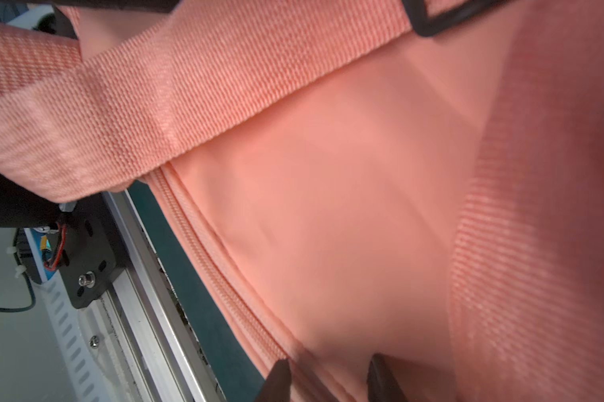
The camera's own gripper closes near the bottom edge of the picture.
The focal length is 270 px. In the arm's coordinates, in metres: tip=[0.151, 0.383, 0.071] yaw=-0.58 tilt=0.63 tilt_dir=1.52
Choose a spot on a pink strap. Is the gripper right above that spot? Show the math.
Pink strap: at (79, 133)
Going straight down, the gripper lands at: (340, 374)
Offset right in the image ~ -0.093 m
Offset up in the image ~ 0.084 m
Image right, in the arm's axes = (cos(yaw), sin(yaw)) = (cos(-0.58), sin(-0.58)) = (0.836, -0.548)
Image up, in the arm's axes = (-sin(yaw), cos(yaw)) = (0.548, 0.836)
Move = offset right * image right + offset up * image up = -0.093 * (0.836, -0.548) + 0.084 * (0.548, 0.836) = (-0.032, 0.121) m
New position = tip + move = (0.151, 0.383) + (-0.032, 0.121) = (0.119, 0.504) m
Distance to move = sqrt((-0.032)**2 + 0.121**2) = 0.125 m
Lined up (within 0.02 m)? 0.125 >= 0.02, so no
